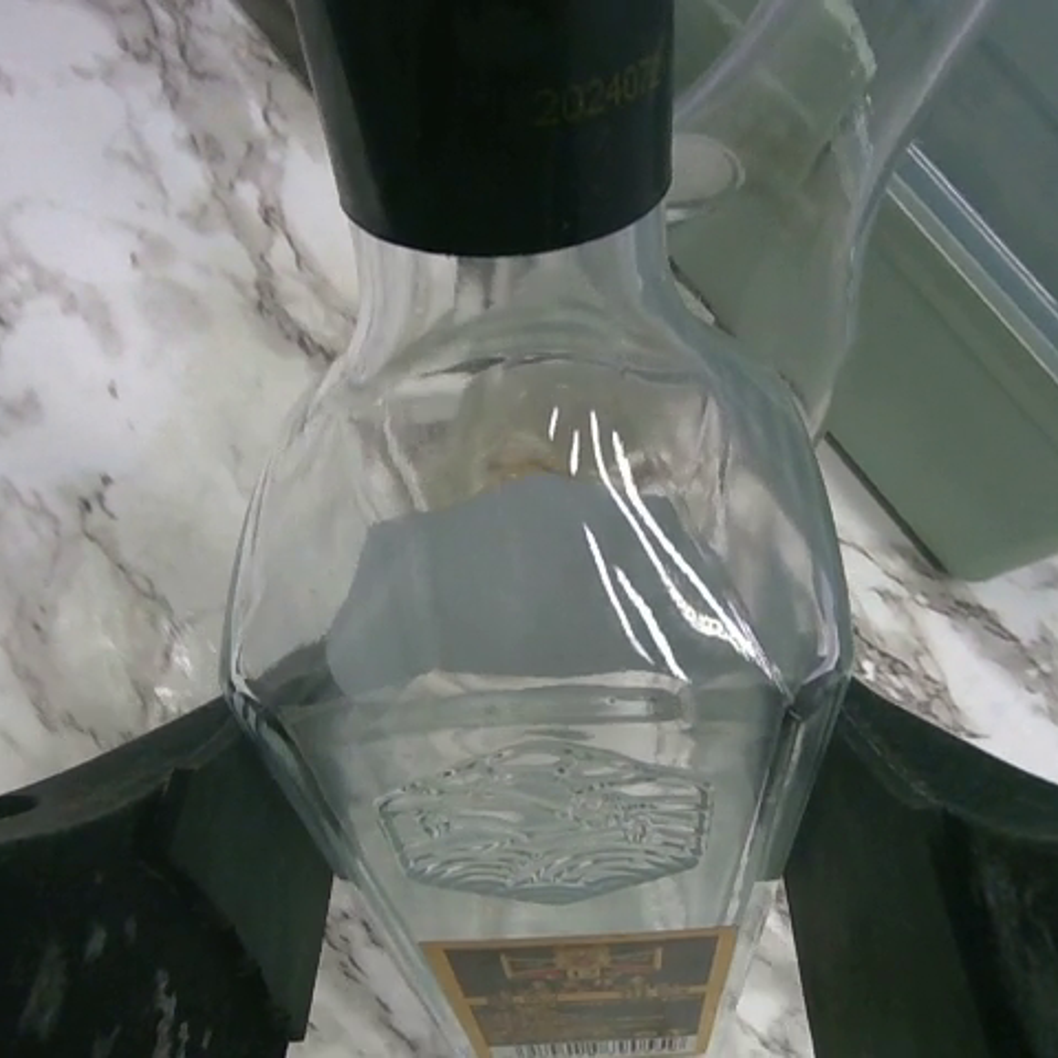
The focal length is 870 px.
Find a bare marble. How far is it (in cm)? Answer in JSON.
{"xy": [122, 285], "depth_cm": 29.4}
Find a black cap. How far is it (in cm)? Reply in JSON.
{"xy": [494, 126], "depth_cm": 6.9}
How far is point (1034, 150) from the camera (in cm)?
27.3
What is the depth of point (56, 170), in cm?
30.4
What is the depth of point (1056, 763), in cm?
35.4
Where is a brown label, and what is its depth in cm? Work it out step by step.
Position in the image: (635, 992)
Edge pixels: (453, 1005), (722, 991)
Apparent size = √((722 − 453)² + (1005 − 991)²) = 269 px
Actual size ≈ 4.2 cm
Distance from the camera = focal length × actual size ÷ apparent size = 870 × 4.2 ÷ 269 = 13.6 cm
